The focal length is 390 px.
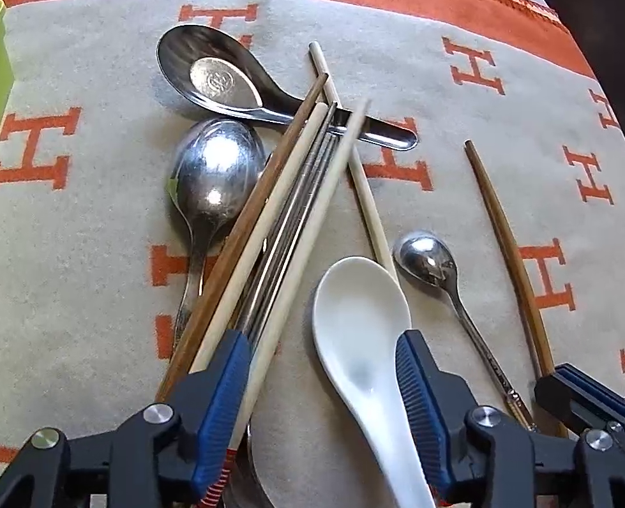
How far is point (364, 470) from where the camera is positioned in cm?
14.0

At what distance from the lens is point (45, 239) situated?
0.136 meters

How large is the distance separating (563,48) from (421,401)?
0.387 m

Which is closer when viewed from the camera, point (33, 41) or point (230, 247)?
point (230, 247)

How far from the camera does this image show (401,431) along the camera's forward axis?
13.5cm

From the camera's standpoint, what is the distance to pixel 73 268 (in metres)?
0.136

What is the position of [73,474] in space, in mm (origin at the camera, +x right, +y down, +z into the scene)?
(-51, 48, 63)

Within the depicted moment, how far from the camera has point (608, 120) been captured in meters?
0.273

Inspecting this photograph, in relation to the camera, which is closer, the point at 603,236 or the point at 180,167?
the point at 180,167

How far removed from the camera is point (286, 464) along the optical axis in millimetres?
134

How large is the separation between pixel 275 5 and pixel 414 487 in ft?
0.834

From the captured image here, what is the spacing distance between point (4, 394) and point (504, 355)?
0.223 meters

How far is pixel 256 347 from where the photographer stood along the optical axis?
13.0 cm

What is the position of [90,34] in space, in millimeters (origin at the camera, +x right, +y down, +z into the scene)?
(-126, -123, 170)

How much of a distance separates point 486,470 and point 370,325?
9.2 cm

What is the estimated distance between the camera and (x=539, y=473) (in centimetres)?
6.2

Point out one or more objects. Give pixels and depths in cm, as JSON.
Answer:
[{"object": "white spoon", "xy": [370, 372], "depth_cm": 14.9}]

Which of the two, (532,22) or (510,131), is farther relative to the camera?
(532,22)
